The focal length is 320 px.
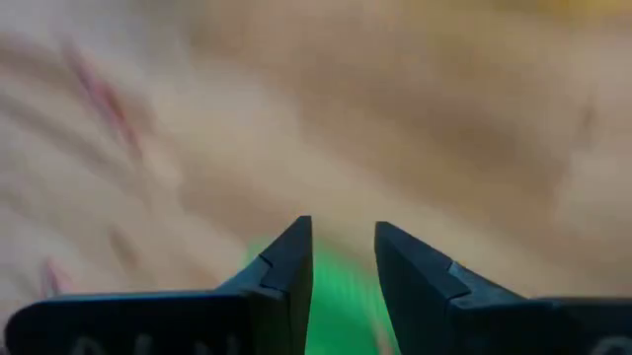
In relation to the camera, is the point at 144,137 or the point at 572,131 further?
the point at 144,137

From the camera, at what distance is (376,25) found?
0.21m

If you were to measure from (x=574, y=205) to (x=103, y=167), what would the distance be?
39.0 cm

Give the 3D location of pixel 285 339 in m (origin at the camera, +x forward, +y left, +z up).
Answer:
(0.060, 0.007, -0.030)

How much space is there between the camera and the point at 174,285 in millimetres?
307

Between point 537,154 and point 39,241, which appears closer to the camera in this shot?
point 537,154

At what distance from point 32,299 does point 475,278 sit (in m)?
0.53

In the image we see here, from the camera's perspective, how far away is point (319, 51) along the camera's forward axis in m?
0.23

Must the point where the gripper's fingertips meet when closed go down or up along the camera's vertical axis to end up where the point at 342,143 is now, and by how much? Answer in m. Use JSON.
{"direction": "up", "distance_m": 0.043}

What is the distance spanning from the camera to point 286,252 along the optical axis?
7.8 cm

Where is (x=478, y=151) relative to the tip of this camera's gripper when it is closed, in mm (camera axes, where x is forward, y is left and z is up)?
(90, -87, 35)

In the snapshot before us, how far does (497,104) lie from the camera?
0.630 feet

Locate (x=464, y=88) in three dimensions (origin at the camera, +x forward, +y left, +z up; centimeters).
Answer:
(19.7, -8.8, 5.5)

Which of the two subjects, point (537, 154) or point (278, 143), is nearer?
point (537, 154)

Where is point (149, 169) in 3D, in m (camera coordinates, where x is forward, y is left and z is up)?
(0.295, 0.160, 0.008)

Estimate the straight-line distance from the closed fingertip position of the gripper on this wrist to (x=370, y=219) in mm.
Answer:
124

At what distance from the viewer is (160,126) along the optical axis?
28.3cm

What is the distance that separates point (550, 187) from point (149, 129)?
0.31 metres

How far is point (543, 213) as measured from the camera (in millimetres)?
192

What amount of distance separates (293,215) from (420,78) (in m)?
0.13

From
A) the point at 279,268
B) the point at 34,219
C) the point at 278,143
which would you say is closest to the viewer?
the point at 279,268

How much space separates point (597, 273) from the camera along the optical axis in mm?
187

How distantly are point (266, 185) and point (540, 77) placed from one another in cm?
19.6

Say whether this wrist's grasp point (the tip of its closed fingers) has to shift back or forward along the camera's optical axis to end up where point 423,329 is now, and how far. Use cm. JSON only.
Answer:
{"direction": "back", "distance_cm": 3.9}

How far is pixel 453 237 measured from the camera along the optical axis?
0.696 ft

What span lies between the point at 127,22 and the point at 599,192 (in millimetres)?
374

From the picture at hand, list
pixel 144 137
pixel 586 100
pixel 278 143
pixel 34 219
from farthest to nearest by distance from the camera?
pixel 34 219
pixel 144 137
pixel 278 143
pixel 586 100
